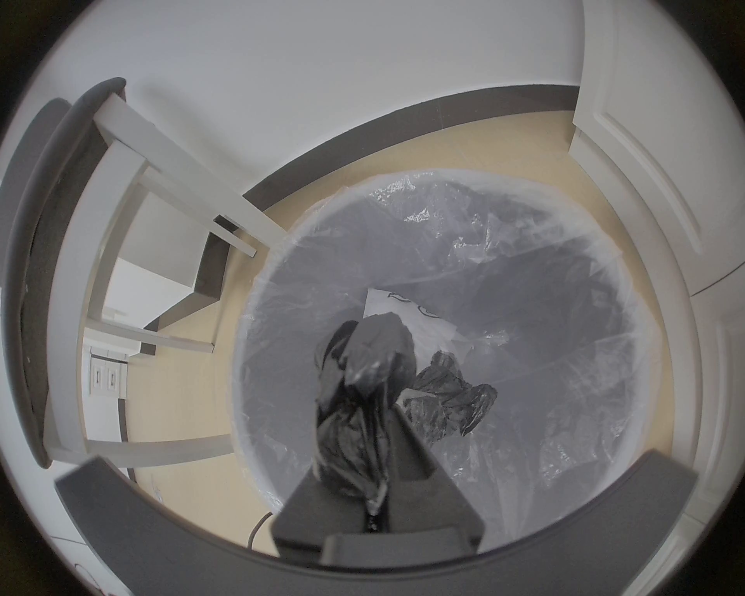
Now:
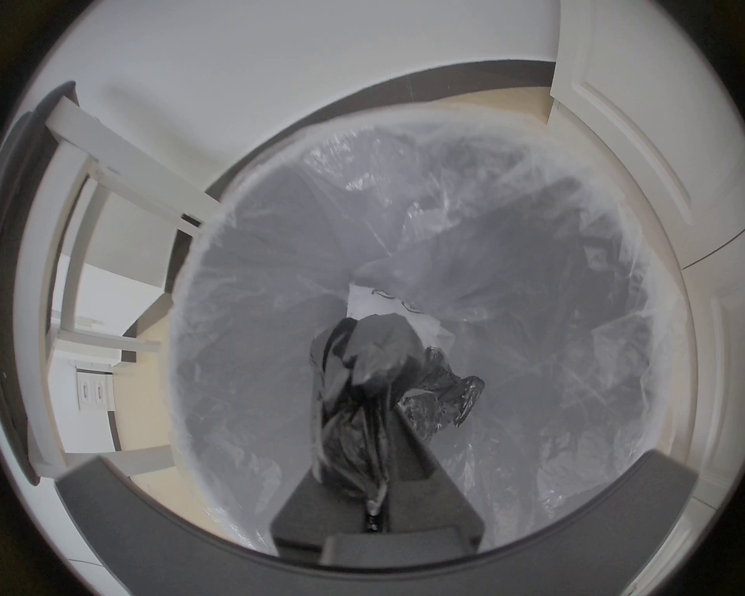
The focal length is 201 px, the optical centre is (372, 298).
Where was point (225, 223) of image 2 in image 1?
[295, 245]
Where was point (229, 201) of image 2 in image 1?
[300, 227]
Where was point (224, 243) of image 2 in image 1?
[291, 262]
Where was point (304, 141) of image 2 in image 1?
[372, 179]
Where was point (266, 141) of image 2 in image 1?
[301, 156]
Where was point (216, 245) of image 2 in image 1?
[285, 264]
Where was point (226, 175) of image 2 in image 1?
[260, 185]
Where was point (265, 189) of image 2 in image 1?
[333, 219]
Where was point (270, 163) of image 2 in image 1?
[341, 198]
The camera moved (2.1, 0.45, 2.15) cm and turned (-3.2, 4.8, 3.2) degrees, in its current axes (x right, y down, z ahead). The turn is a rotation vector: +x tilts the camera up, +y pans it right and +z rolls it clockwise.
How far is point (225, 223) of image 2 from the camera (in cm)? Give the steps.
In image 1: (295, 245)
Lens distortion: too large to triangulate
Depth ≈ 9.3 cm
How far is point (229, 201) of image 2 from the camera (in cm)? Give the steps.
In image 1: (300, 227)
Lens distortion: too large to triangulate
Depth ≈ 8.9 cm
